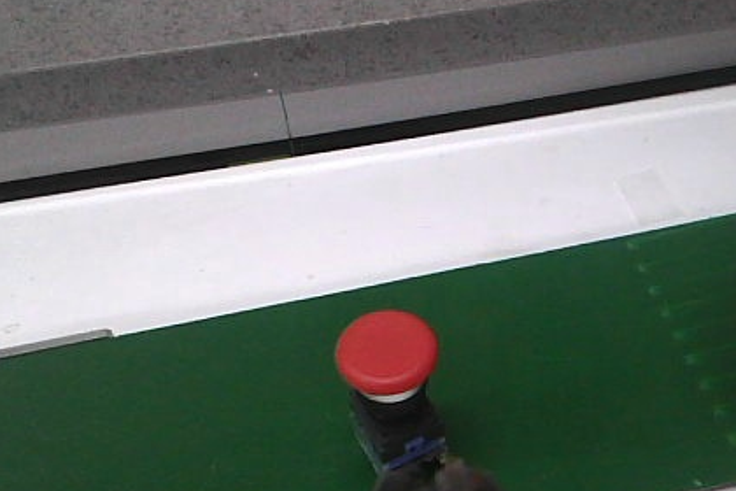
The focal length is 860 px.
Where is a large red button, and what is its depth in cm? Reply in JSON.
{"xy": [386, 351], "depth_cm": 31.0}
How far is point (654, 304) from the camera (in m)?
0.413
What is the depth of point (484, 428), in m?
0.375
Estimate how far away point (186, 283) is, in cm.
53.1
